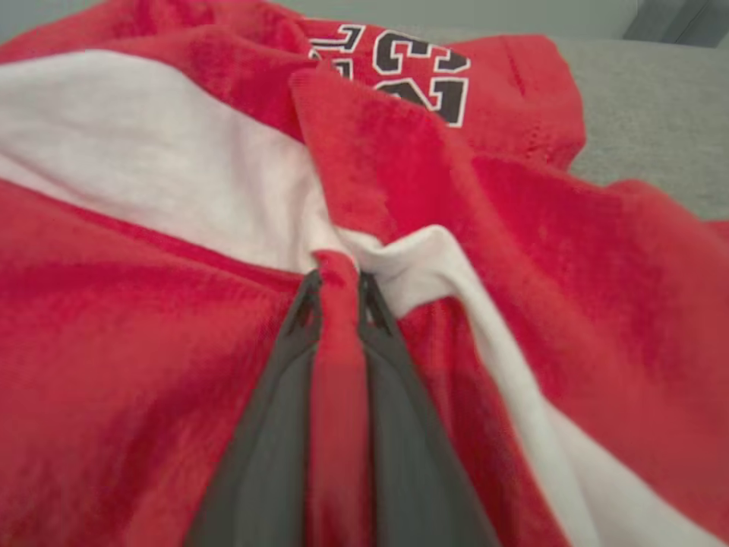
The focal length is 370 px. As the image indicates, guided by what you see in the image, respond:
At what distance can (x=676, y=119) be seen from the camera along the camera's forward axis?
15.1cm

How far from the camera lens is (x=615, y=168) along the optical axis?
0.14 meters

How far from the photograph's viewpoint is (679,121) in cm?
15.0

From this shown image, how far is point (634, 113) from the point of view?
152mm

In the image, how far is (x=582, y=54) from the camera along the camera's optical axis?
0.18 meters

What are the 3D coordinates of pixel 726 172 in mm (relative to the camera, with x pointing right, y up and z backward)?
(129, 36, -138)

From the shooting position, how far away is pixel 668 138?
5.72 inches

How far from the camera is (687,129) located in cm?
14.8

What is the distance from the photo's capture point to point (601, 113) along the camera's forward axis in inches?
5.97

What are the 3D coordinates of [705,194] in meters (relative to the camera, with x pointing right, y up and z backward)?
(0.117, 0.027, -0.133)

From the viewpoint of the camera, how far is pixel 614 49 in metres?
0.18
